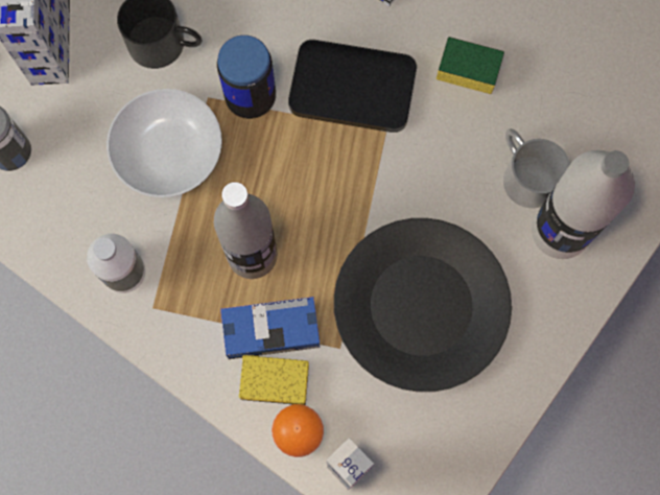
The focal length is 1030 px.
Q1. Tell me which of the bottle near (245, 232) and the tray near (352, 86) sits nearer to the lens.
A) the bottle B) the tray
A1. A

Q2. Depth to the sponge near (470, 65), please.
A) 5.2 feet B) 3.2 feet
A2. A

Q3. How far does the camera sit from the spot at pixel (391, 285)?
A) 22.1 feet B) 46.4 feet C) 10.5 feet D) 5.0 feet
A3. D

Q4. How far away does the spot at pixel (265, 74) sit from the point where this was shot?
A) 4.9 feet B) 2.9 feet
A4. A

Q5. Depth estimate for the spot at pixel (31, 390), please.
A) 14.2 feet B) 27.9 feet C) 3.7 feet D) 7.3 feet
A5. D

Q6. Could you tell me how far apart the bottle near (245, 232) and the spot at pixel (391, 285) really are?
A) 0.2 feet B) 1.9 feet C) 1.0 feet D) 0.5 feet
A6. C

Q7. In this picture, how far from the camera is the spot at pixel (391, 301)?
A) 2.7 feet B) 9.4 feet C) 5.0 feet D) 1.4 feet
A7. C

Q8. Using depth, how far is the tray near (352, 86) from the sponge near (470, 65)?
A) 0.6 feet B) 0.3 feet C) 0.1 feet D) 0.2 feet
A8. A

